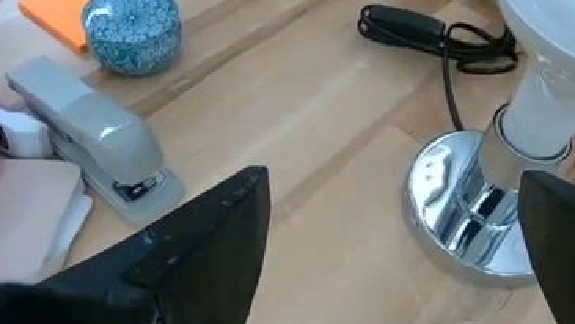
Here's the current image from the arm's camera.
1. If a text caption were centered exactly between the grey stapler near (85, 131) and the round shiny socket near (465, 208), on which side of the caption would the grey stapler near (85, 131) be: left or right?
left
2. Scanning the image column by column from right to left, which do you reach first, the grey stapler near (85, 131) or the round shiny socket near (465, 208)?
the round shiny socket
